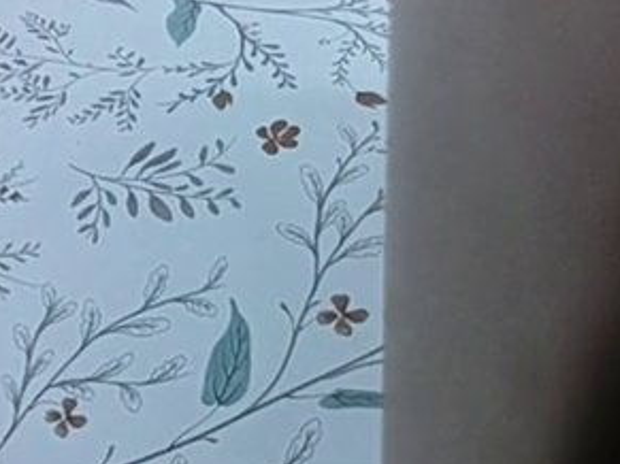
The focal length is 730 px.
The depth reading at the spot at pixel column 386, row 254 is 23.0 cm.
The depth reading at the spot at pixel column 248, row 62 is 29.2 cm.
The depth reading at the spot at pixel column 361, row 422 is 19.4 cm.
